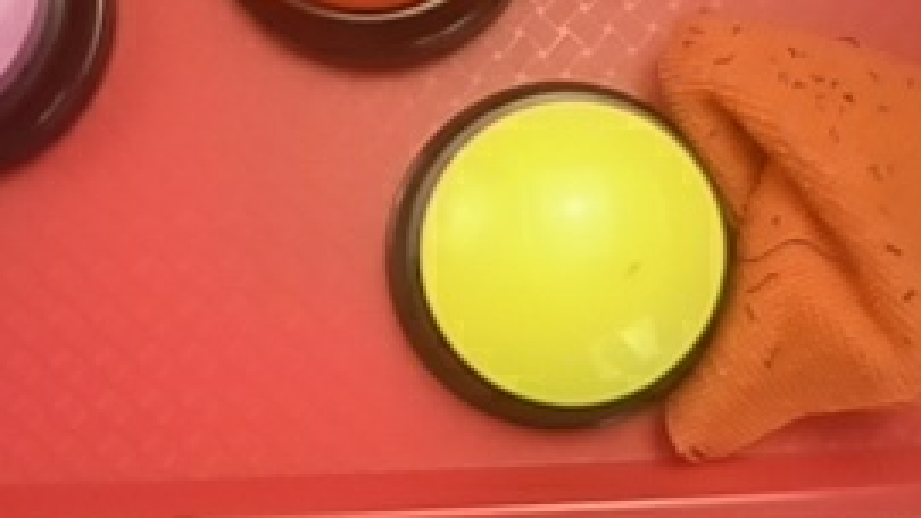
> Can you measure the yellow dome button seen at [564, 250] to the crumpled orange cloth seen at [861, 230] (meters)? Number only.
0.066
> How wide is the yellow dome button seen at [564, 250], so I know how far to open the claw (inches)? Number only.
3.1
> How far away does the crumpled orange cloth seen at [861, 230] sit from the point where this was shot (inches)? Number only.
9.8
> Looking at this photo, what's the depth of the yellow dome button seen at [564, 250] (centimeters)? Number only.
25.6
